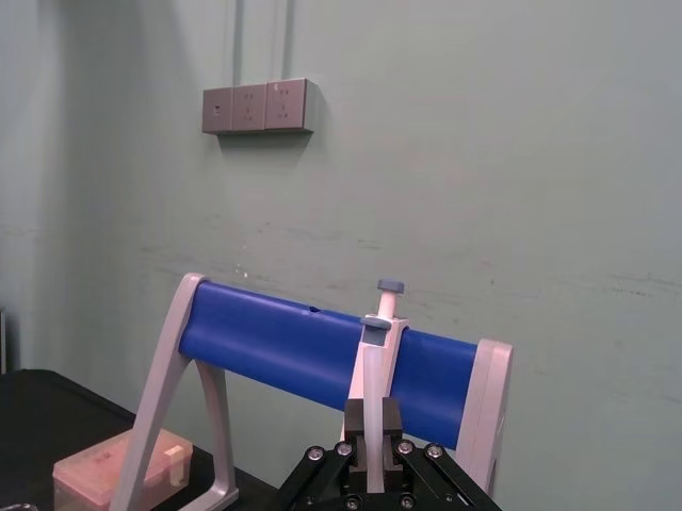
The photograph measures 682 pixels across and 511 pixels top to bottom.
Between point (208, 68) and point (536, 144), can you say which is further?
point (208, 68)

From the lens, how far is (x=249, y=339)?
353mm

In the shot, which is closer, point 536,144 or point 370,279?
point 536,144

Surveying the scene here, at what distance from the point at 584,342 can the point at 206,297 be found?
49.4cm

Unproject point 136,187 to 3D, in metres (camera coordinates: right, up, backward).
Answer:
(-0.528, 0.189, -1.057)

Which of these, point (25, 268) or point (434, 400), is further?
point (25, 268)

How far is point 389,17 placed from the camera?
681mm

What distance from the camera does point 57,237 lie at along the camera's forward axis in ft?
4.215

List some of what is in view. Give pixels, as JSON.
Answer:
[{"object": "stirring rod", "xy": [373, 384]}]

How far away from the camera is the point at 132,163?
1061 millimetres

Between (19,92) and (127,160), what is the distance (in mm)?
633

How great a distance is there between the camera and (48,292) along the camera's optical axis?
1.336 metres

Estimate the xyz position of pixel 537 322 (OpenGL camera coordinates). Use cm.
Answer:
(27.4, -8.5, -59.6)

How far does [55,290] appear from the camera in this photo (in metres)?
1.310

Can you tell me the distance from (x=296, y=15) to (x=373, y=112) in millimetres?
256

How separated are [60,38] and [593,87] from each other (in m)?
1.384

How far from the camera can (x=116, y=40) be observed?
106.1 cm

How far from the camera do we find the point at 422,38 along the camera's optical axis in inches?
25.82
